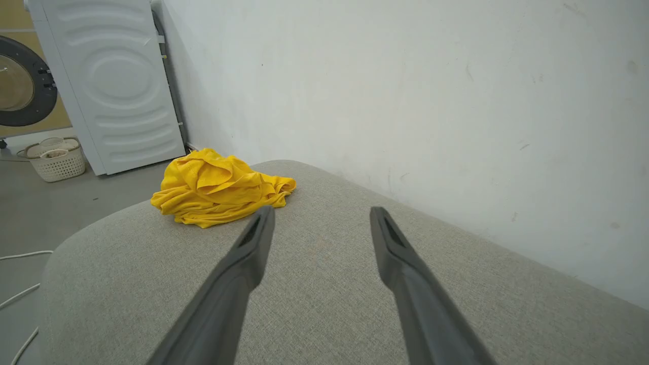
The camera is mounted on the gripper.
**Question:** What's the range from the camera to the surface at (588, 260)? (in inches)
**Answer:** approx. 15.0 inches

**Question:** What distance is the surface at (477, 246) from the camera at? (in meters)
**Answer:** approx. 0.361 meters

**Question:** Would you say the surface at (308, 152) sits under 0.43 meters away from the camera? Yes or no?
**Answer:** no

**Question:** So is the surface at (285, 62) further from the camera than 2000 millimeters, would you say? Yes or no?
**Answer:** no

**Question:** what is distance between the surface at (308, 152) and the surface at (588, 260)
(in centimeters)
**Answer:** approx. 68.2 centimeters

